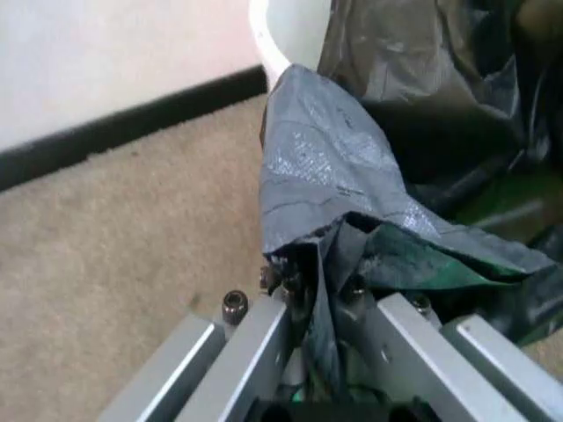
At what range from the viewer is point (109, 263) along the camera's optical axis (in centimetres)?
41.4

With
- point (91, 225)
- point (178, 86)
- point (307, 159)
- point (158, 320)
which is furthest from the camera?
point (178, 86)

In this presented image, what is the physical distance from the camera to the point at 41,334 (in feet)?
1.174

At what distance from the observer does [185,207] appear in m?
0.472

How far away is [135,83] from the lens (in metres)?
0.502

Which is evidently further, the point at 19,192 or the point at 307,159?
the point at 19,192

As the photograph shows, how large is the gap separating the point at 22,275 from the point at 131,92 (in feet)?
0.896

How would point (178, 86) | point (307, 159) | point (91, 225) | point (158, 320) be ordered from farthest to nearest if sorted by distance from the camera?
point (178, 86) > point (91, 225) > point (158, 320) > point (307, 159)

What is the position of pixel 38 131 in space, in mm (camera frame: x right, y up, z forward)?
(-404, 102, 467)

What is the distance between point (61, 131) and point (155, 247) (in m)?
0.243

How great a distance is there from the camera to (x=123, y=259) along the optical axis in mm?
417

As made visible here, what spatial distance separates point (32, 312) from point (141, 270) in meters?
0.139

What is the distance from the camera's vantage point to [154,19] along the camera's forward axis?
466mm

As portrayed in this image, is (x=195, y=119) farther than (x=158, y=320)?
Yes

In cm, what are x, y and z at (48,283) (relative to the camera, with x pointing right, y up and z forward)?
(-32.7, -7.5, 39.6)

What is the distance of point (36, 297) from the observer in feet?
1.263

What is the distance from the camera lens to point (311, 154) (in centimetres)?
10.2

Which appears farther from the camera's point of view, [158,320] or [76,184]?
[76,184]

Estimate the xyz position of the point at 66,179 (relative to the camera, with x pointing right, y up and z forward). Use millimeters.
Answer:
(-375, 43, 491)

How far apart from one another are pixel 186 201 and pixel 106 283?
0.149m

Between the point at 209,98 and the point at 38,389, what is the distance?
437 mm

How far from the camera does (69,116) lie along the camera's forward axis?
0.477 meters

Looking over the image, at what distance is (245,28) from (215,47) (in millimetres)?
66
